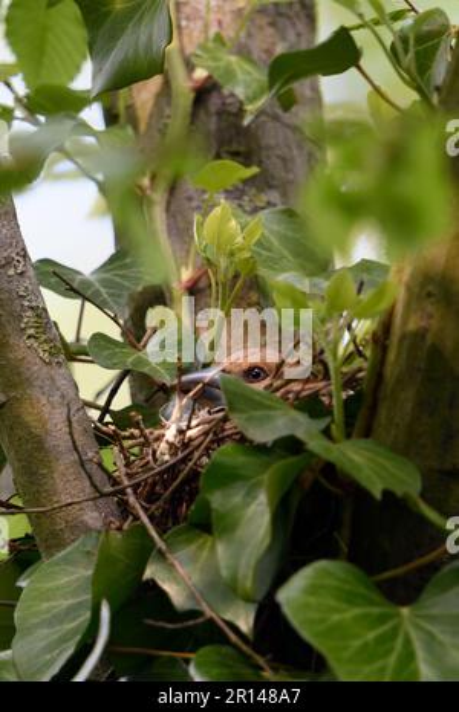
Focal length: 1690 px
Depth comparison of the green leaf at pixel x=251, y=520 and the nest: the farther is the nest.
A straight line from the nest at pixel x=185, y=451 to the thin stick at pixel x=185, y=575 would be 4.4 inches long.
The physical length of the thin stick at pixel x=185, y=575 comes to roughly 5.7 inches.
